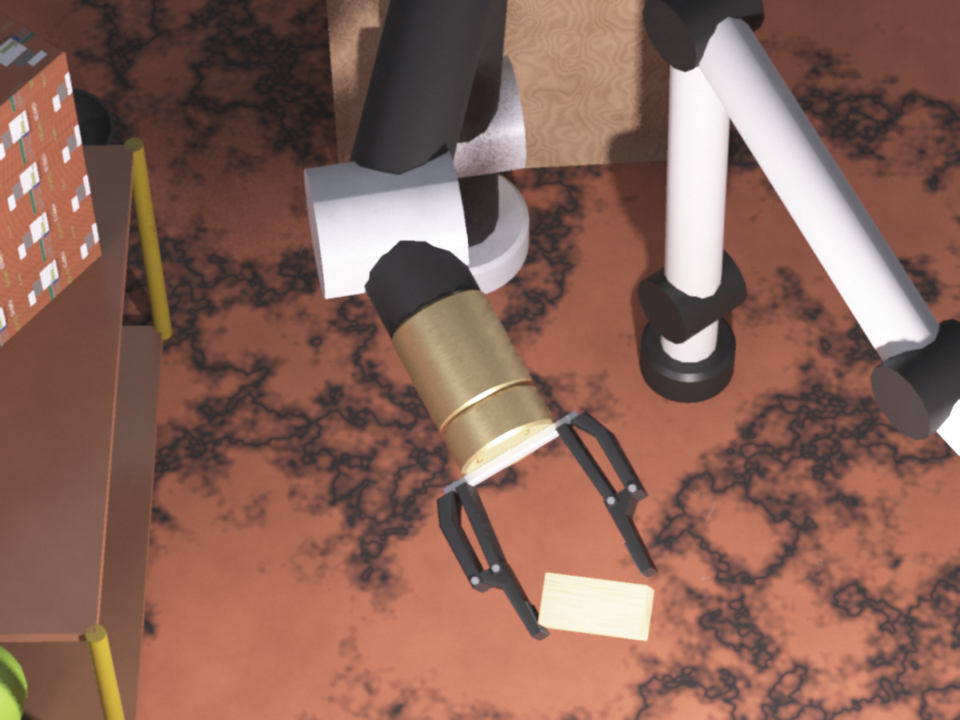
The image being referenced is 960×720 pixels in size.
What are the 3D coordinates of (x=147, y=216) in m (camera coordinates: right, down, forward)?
(-0.236, -0.102, 2.184)

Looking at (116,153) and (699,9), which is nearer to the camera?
(699,9)

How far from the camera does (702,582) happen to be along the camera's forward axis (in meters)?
2.17

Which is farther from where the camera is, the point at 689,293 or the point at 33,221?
the point at 689,293

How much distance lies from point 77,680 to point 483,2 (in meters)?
0.56

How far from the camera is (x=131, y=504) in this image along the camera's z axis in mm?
2206

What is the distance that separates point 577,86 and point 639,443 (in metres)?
0.28

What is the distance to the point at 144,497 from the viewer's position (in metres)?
2.21

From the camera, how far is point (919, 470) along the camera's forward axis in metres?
2.23

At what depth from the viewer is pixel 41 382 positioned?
201.1cm

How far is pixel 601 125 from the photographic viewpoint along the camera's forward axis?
2.36 metres

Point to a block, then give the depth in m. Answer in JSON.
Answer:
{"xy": [596, 606], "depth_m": 1.851}

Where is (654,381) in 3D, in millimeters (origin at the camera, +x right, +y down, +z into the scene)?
(128, 16, 2256)

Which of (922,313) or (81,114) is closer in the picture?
(922,313)

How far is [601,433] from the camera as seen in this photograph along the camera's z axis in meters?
1.87

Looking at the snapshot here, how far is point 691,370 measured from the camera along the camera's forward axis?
2.24 meters

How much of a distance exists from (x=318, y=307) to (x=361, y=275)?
408 millimetres

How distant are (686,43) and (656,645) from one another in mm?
442
